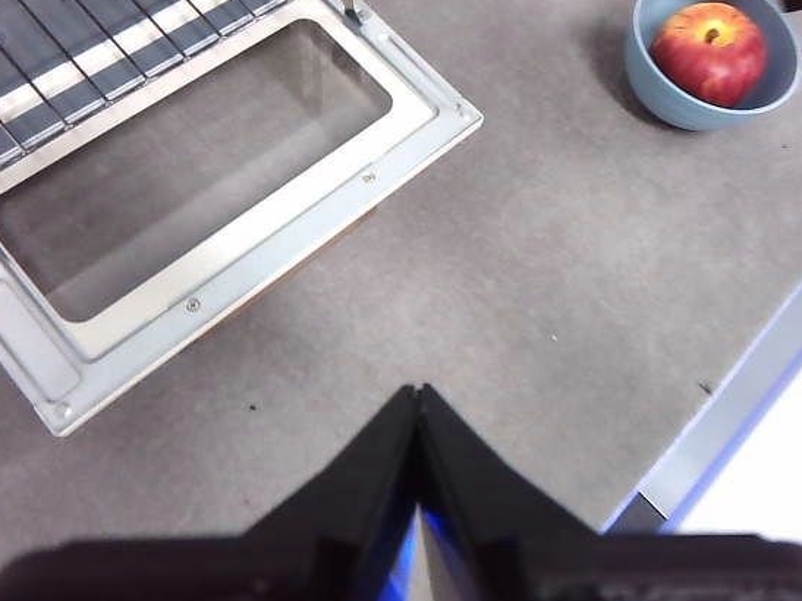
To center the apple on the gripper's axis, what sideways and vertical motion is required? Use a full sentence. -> Lining up the fingers on the apple means moving them 18.9 cm to the right and 5.6 cm up.
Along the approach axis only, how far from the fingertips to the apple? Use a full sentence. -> Counting only the direction the gripper points, the apple is ahead of the jaw tips by 35.2 cm.
